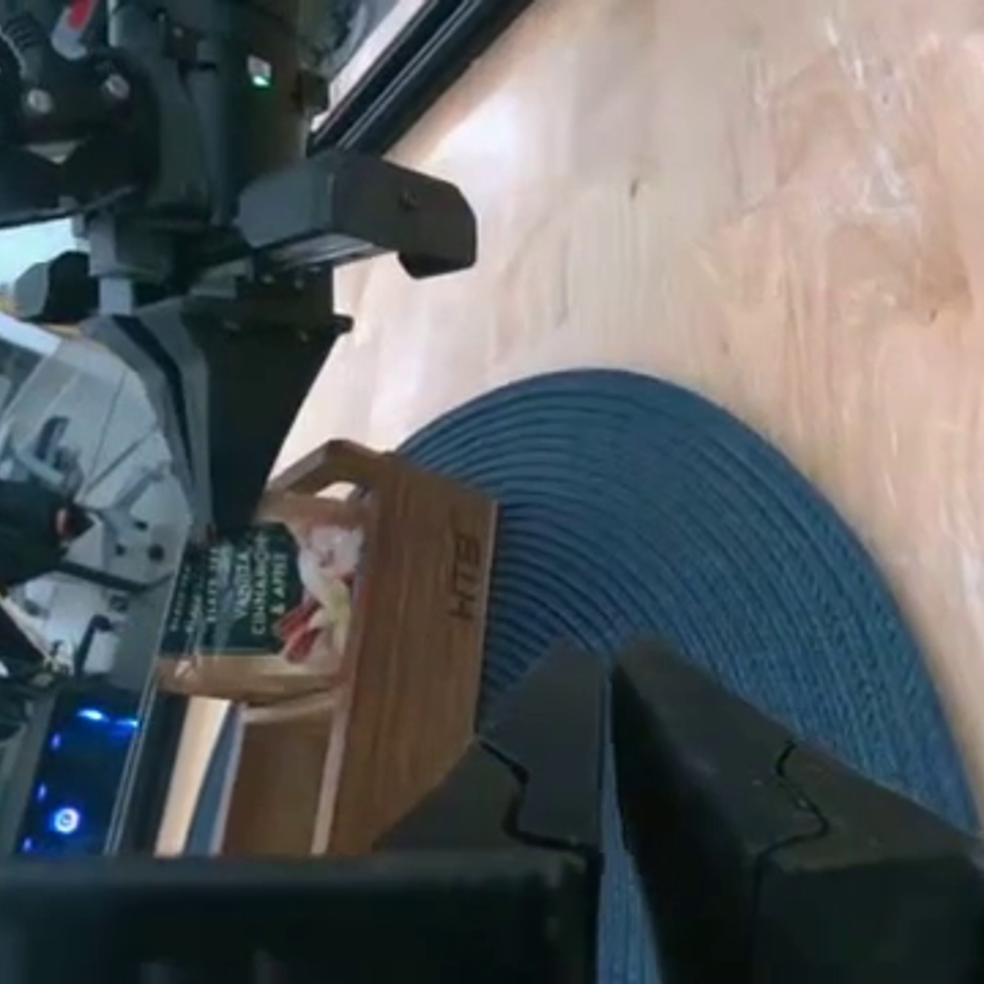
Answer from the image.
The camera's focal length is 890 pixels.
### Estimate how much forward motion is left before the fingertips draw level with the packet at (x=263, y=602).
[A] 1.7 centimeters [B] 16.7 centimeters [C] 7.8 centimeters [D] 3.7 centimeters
[B] 16.7 centimeters

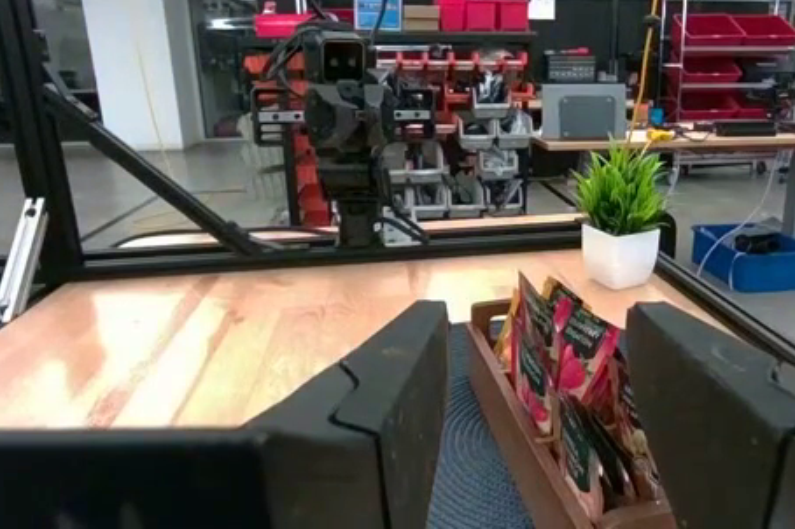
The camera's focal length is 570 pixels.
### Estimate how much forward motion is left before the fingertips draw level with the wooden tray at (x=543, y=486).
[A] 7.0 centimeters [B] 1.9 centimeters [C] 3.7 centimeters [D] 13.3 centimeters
[D] 13.3 centimeters

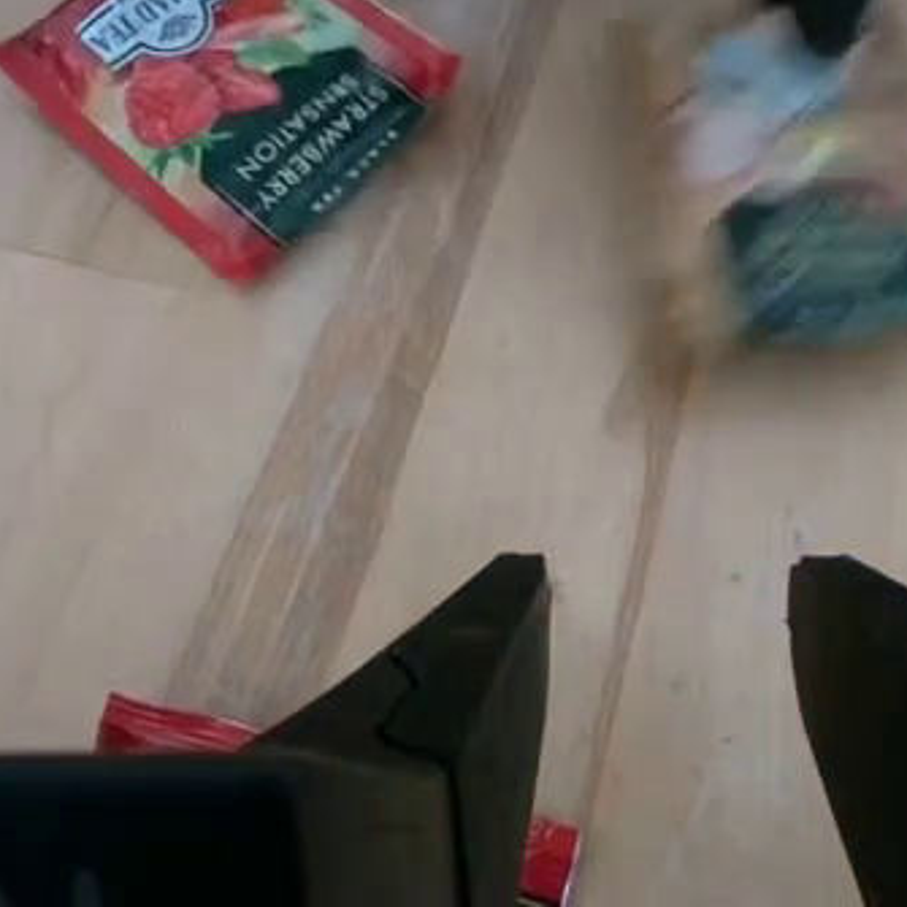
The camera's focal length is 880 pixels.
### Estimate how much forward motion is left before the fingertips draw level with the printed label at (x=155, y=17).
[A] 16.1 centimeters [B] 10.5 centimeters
[B] 10.5 centimeters

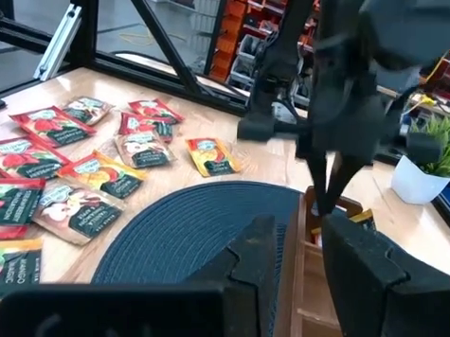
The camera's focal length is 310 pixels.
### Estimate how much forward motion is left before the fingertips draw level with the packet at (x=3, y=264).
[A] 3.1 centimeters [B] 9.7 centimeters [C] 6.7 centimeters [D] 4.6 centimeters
[B] 9.7 centimeters

